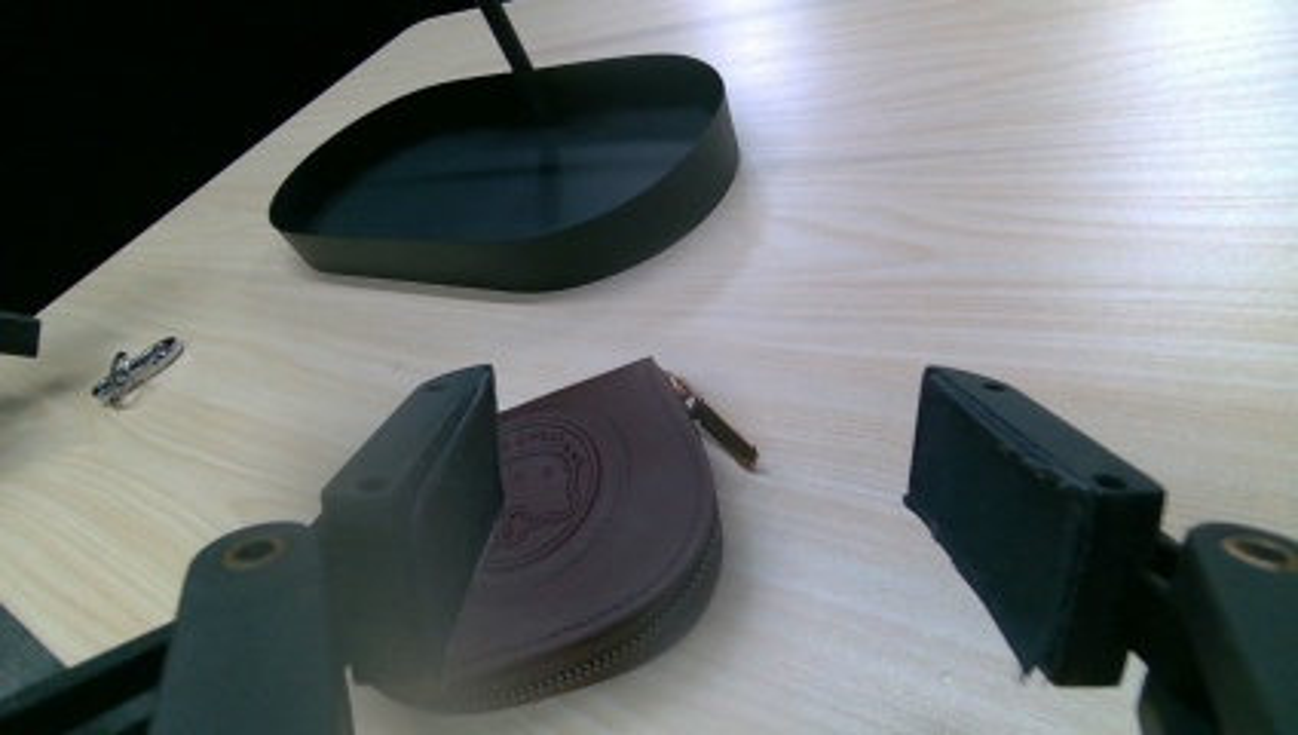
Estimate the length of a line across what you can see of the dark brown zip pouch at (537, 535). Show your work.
True size ≈ 8.4 cm
Opposite edges: (531, 402), (546, 696)
Size in pixels = √((546 − 531)² + (696 − 402)²) = 294 px
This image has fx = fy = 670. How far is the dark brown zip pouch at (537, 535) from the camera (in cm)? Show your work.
Distance from the camera = focal length × true size / size in pixels = 670 × 8.4 / 294 = 19.1 cm
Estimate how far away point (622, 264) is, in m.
0.284
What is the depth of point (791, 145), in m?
0.311
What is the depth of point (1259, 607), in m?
0.054
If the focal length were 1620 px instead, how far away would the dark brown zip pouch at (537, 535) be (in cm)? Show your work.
Distance from the camera = focal length × true size / size in pixels = 1620 × 8.4 / 294 = 46.3 cm
